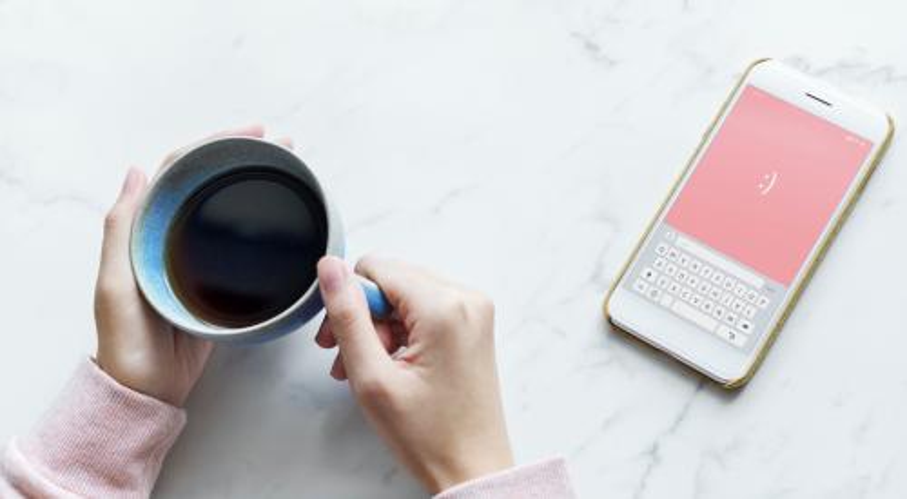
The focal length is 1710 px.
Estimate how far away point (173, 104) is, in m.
0.804
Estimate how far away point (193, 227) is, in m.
0.719
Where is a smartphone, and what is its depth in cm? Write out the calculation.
Pixel: (750, 220)
Edge pixels: (666, 351), (833, 89)
Span in the image = √((833 - 666)² + (351 - 89)²) = 311 px
Real span ≈ 14.0 cm
Depth = focal length × real span / span in the image = 1710 × 14.0 / 311 = 77.0 cm
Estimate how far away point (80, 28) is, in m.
0.815
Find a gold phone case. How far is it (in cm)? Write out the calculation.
Pixel: (809, 265)
Edge pixels: (661, 349), (886, 117)
Span in the image = √((886 - 661)² + (349 - 117)²) = 323 px
Real span ≈ 14.4 cm
Depth = focal length × real span / span in the image = 1710 × 14.4 / 323 = 76.2 cm
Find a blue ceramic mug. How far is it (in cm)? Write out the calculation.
Pixel: (175, 200)
Edge pixels: (151, 189), (380, 316)
Span in the image = √((380 - 151)² + (316 - 189)²) = 262 px
Real span ≈ 10.8 cm
Depth = focal length × real span / span in the image = 1710 × 10.8 / 262 = 70.5 cm
